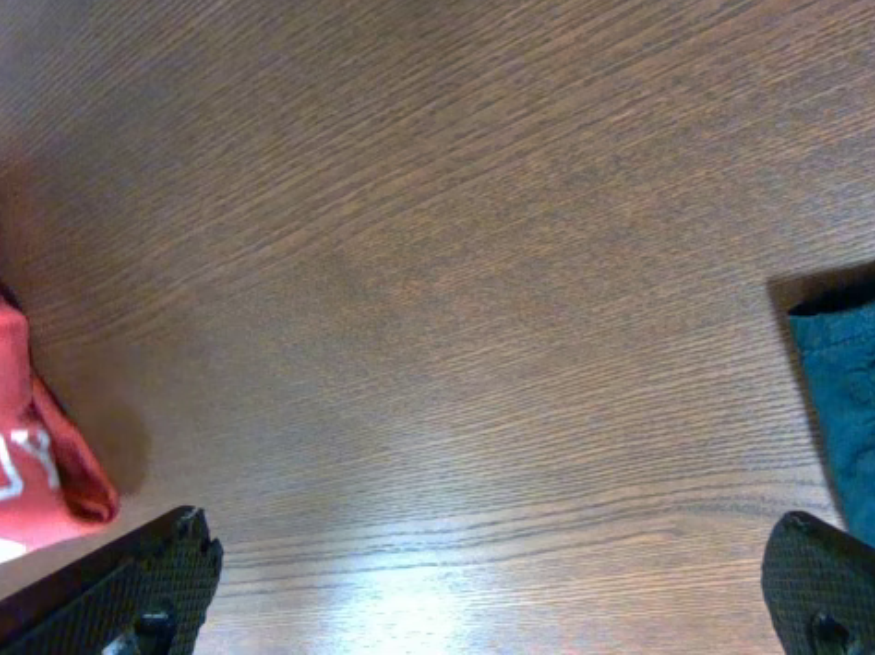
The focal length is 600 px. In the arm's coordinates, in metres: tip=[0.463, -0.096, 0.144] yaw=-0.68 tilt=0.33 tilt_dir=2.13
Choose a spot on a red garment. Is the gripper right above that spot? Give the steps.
Red garment: pixel (8, 489)
Spot straight below the gripper: (613, 293)
Gap right in the picture ≈ -0.333 m
Gap up in the picture ≈ -0.139 m
Picture right, in the arm's axes = (cos(yaw), sin(yaw)) = (cos(-0.68), sin(-0.68)) = (0.778, -0.629)
Picture up, in the arm's axes = (-sin(yaw), cos(yaw)) = (0.629, 0.778)
Move = gap right × picture right + gap up × picture up = -0.333 × (0.778, -0.629) + (-0.139) × (0.629, 0.778) = (-0.347, 0.101) m
New position = tip + move = (0.463, -0.096) + (-0.347, 0.101) = (0.116, 0.005) m
Length of the move = √((-0.347)² + 0.101²) = 0.361 m
Lined up (within 0.02 m)? 0.361 ≥ 0.02, so no
